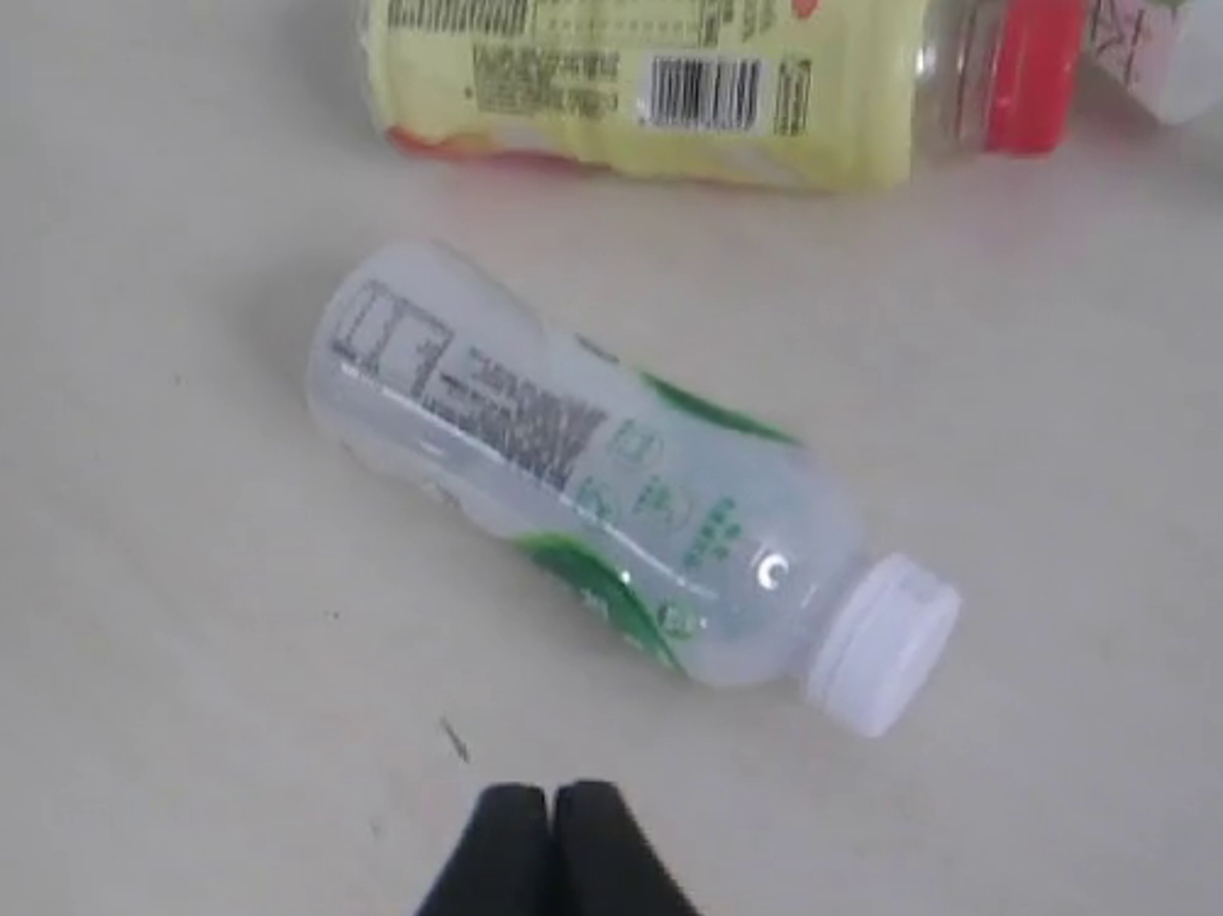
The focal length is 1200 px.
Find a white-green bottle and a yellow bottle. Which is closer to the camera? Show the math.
White-green bottle: at (682, 514), depth: about 28.0 cm
Yellow bottle: at (828, 96), depth: about 31.4 cm
Compare the depths: 28.0 < 31.4
Closer to the camera: white-green bottle
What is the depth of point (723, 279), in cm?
36.5
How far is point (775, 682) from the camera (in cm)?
32.1
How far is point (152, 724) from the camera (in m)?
0.372
